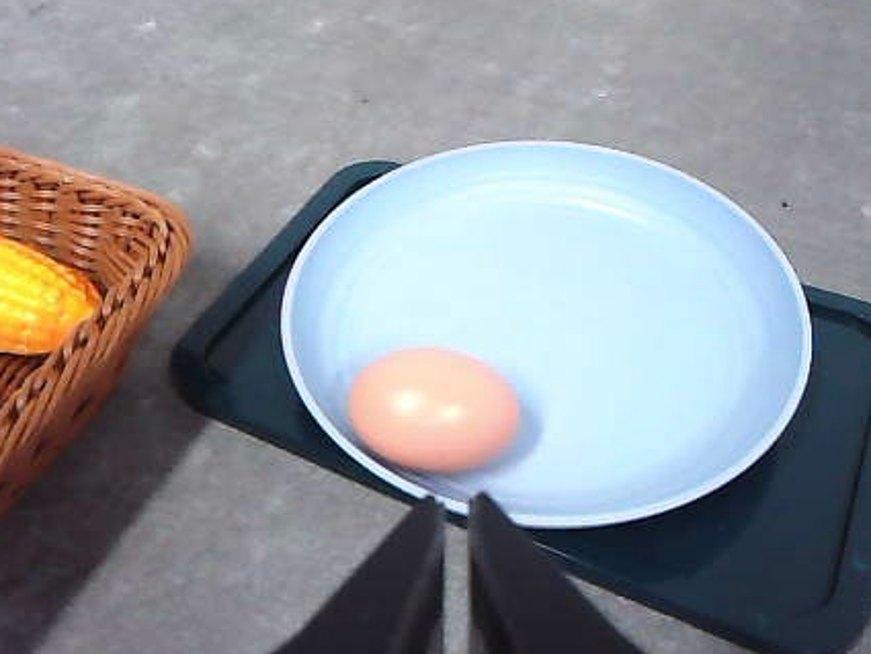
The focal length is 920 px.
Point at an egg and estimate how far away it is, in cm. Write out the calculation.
Position in the image: (437, 406)
Edge pixels: (349, 412), (521, 412)
Size in the image = 521 − 349 = 172 px
Actual size ≈ 5.8 cm
Depth = focal length × actual size / size in the image = 920 × 5.8 / 172 = 31.0 cm
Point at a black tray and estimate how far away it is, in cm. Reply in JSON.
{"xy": [847, 505], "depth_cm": 32.2}
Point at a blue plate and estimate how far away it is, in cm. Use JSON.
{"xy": [640, 304], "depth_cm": 38.0}
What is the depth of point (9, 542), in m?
0.319
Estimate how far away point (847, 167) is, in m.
0.462
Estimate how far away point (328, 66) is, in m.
0.533
